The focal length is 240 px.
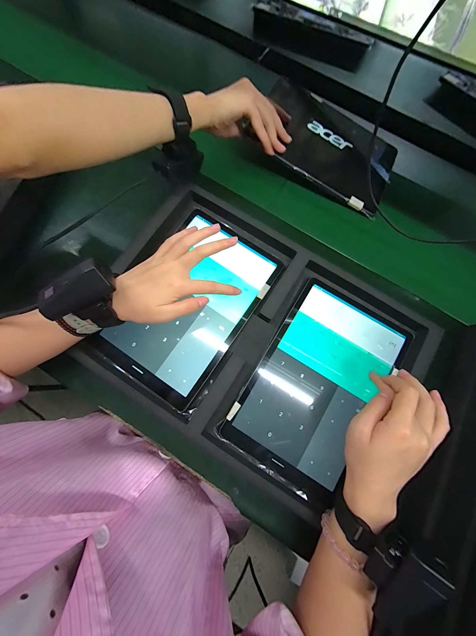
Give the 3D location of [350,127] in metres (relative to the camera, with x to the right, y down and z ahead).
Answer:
(0.208, -0.352, 0.442)

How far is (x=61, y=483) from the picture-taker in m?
0.218

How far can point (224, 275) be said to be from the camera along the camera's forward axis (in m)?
0.353

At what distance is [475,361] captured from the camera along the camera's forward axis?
1.035 feet

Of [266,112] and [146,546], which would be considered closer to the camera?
[146,546]

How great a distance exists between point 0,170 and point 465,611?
604 mm

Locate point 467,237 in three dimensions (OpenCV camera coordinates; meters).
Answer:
(0.387, -0.135, 0.402)

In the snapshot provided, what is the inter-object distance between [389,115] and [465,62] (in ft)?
0.403

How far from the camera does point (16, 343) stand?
271mm

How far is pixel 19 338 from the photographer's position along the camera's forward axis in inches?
10.62

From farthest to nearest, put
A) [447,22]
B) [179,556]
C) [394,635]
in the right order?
1. [447,22]
2. [394,635]
3. [179,556]

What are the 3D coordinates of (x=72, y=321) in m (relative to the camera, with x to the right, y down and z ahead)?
(-0.183, 0.004, 0.263)

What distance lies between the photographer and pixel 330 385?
322mm

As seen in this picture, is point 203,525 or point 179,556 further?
point 203,525

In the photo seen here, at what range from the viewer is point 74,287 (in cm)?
22.2

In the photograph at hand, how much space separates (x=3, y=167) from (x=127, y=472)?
334 mm

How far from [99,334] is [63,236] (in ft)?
0.607

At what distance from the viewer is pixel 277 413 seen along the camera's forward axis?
1.030ft

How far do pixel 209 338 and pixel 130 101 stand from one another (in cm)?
28.9

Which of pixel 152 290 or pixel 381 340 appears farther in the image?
pixel 381 340

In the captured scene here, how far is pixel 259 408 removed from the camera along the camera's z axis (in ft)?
1.033

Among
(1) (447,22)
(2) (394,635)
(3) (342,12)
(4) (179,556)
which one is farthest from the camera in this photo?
(3) (342,12)

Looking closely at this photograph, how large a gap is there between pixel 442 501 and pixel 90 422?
437 mm
